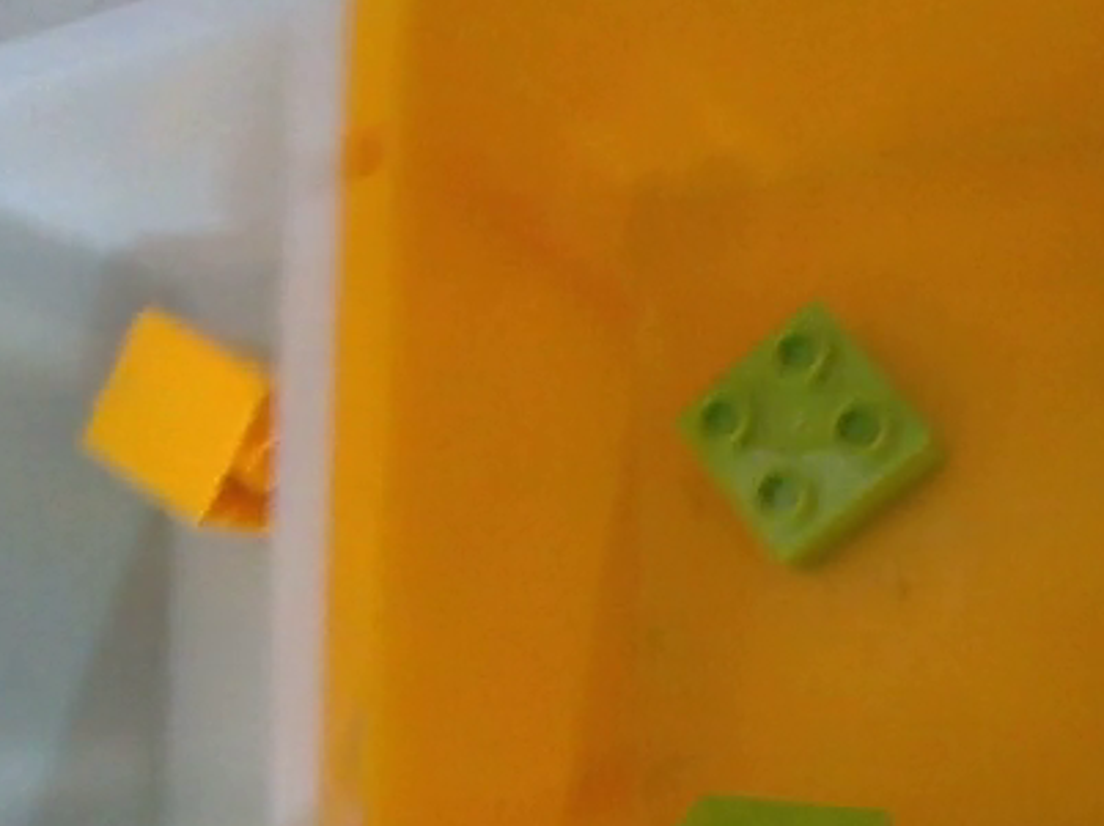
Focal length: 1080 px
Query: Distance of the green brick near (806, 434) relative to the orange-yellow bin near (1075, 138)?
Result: approximately 0.067m
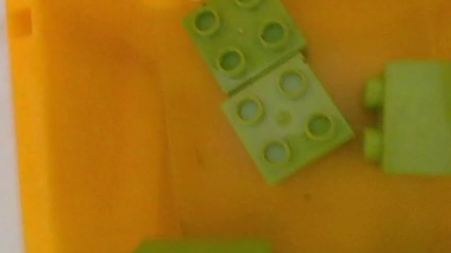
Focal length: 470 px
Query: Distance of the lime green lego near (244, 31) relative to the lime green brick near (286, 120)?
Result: approximately 0.032m
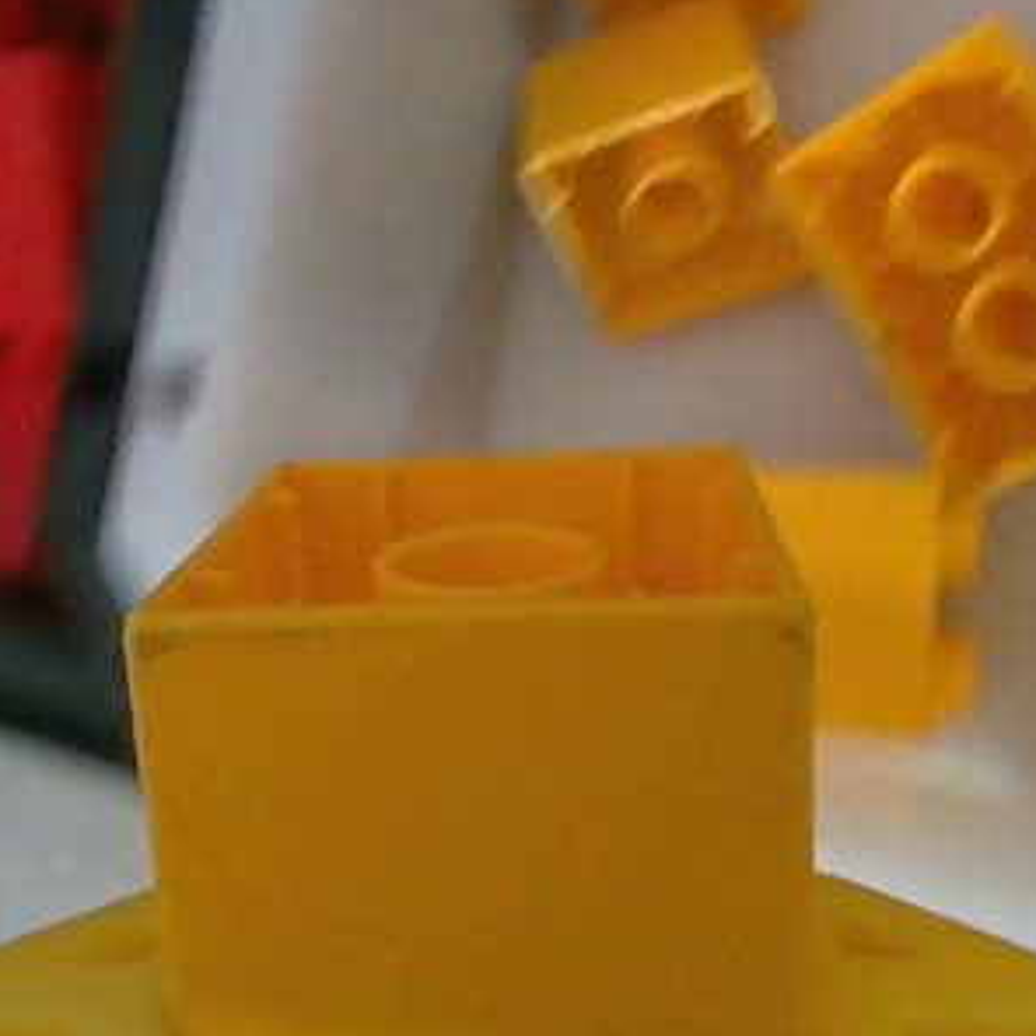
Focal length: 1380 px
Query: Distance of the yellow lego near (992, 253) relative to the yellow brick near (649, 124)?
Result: approximately 0.046m
